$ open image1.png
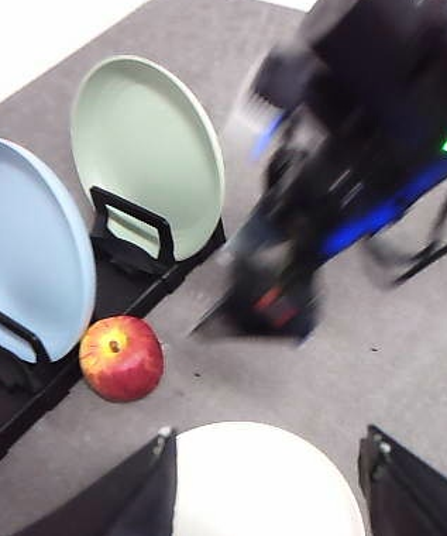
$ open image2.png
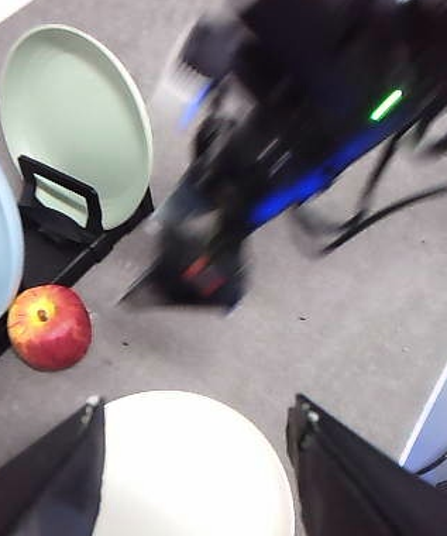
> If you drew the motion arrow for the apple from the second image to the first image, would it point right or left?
right
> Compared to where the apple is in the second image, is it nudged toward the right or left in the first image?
right
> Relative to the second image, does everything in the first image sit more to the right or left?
right
